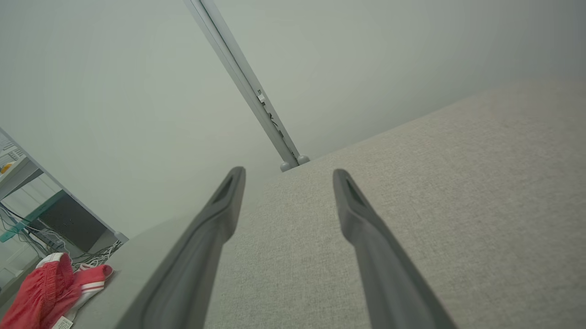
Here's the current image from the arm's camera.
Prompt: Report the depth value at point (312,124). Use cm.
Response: Maybe 70.1 cm.

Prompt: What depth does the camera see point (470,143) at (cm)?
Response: It's roughly 27.7 cm from the lens.

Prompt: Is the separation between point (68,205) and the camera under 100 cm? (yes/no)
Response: no

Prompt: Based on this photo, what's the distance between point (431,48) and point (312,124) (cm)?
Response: Around 37.2 cm, point to point.

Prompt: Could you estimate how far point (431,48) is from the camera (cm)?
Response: It's 55.7 cm away.

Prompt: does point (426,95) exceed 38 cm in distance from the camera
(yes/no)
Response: yes

